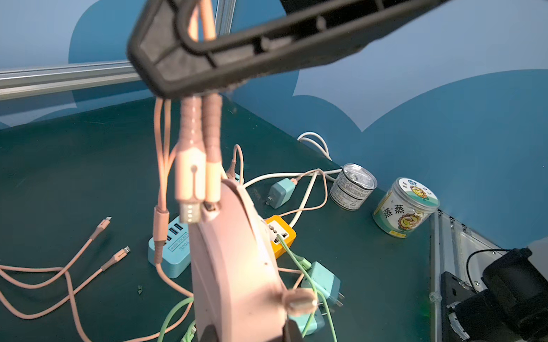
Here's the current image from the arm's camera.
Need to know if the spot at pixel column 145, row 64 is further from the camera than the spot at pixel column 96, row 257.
nope
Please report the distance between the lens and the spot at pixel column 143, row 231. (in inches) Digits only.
11.6
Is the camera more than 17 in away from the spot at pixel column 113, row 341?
nope
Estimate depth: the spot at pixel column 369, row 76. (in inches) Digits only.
23.5
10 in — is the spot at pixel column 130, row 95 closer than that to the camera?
nope
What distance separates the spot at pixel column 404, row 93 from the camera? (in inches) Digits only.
22.9
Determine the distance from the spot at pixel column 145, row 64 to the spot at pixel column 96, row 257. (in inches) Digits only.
11.2
